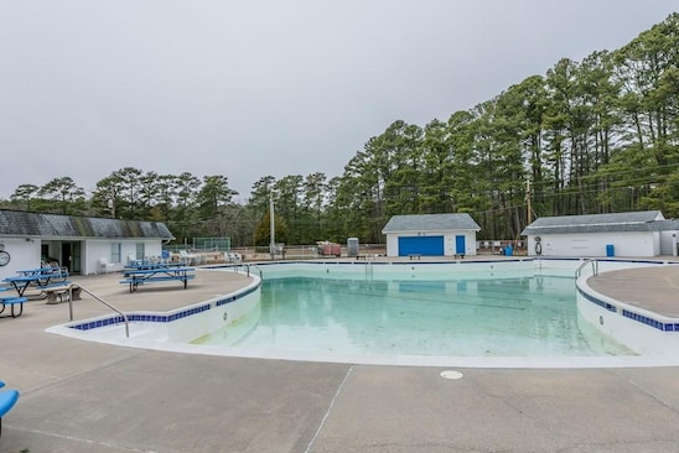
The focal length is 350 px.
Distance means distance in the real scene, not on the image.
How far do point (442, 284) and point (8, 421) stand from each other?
15.9 metres

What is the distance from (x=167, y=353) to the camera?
4.66m

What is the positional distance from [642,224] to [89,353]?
94.9 feet

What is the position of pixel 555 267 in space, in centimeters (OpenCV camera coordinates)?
(1309, 250, 2054)

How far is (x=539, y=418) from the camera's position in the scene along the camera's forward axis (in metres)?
2.55

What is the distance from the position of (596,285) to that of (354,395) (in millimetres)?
10316

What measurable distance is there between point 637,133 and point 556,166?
20.9 feet

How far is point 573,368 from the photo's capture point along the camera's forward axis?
12.1ft

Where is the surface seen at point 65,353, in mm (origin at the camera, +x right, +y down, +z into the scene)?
(-3505, 1629, 4699)

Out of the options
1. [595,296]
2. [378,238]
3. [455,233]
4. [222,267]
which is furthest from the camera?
[378,238]

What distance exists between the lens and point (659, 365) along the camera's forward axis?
11.9 ft

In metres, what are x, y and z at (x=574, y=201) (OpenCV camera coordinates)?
(22.99, -2.49, 33.16)

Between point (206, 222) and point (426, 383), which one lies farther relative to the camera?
point (206, 222)

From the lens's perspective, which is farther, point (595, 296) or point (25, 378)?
point (595, 296)

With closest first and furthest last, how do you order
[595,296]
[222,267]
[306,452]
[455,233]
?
[306,452]
[595,296]
[222,267]
[455,233]

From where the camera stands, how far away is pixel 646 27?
2768 cm

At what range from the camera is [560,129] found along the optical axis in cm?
3161

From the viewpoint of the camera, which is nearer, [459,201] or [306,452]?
[306,452]

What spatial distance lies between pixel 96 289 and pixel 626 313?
14.6 metres

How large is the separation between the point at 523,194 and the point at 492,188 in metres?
3.11

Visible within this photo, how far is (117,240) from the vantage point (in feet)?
64.0

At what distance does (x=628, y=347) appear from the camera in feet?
20.8

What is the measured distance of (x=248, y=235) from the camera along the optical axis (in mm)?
41571
